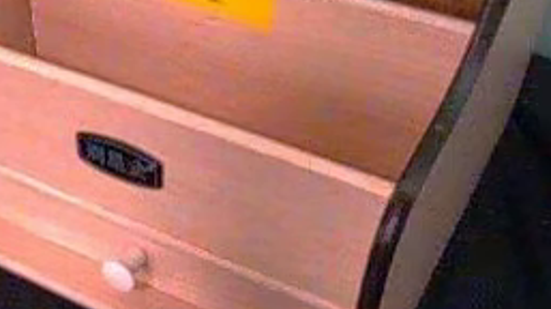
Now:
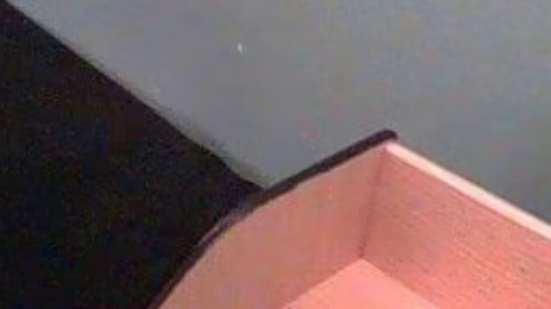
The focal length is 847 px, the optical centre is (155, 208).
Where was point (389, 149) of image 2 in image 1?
out of view
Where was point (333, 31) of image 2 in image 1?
out of view
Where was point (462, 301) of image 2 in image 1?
out of view
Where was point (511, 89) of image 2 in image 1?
out of view
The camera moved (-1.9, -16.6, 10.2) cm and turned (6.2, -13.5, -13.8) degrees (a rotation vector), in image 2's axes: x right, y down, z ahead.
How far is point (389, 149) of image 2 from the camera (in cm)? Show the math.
Same point in image 1: out of view, so can't triangulate
Depth by eye: about 30.5 cm
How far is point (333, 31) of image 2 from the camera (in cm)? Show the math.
Same point in image 1: out of view, so can't triangulate
Depth by eye: about 42.7 cm
